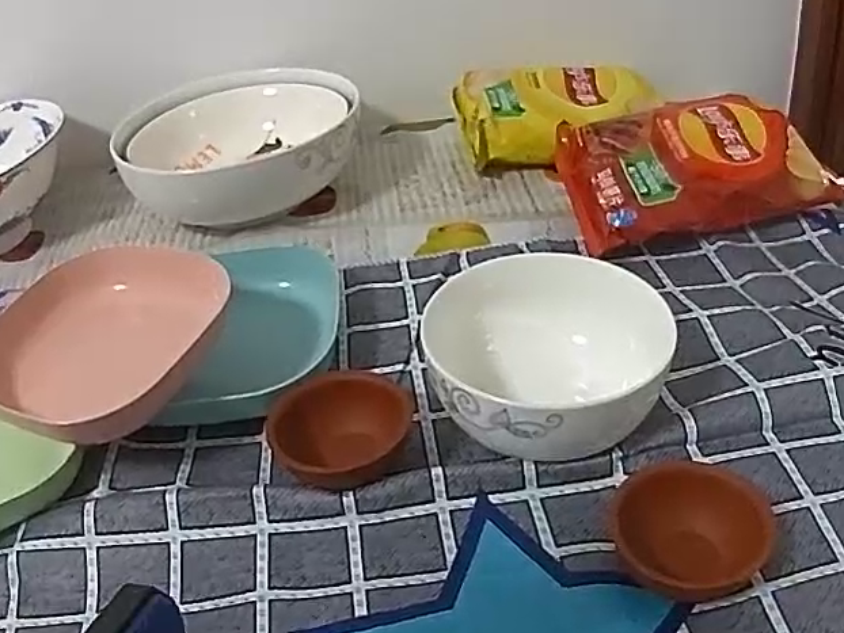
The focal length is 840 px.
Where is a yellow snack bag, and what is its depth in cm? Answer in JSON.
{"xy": [512, 115], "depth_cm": 61.5}
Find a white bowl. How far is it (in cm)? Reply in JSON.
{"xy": [550, 354], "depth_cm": 44.1}
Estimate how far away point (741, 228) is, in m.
0.579
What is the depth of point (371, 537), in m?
0.369
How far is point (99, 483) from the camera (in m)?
0.377
